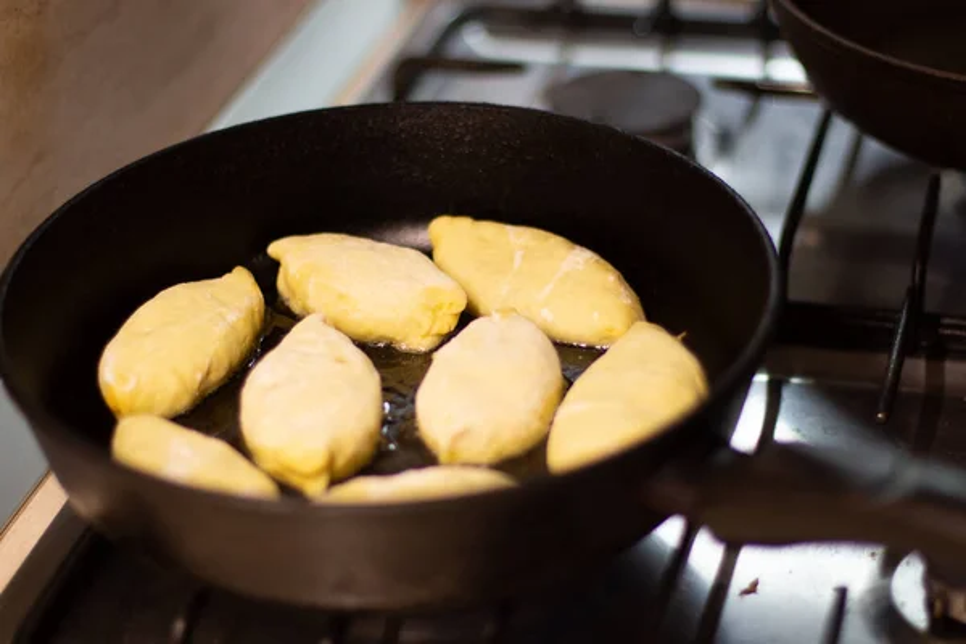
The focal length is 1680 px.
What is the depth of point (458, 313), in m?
0.671
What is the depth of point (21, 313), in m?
0.609
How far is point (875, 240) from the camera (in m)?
0.755
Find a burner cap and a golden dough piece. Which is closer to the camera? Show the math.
Burner cap: at (628, 100), depth ≈ 81.2 cm
Golden dough piece: at (536, 279), depth ≈ 67.4 cm
Comparison: 67.4 < 81.2
Closer: golden dough piece
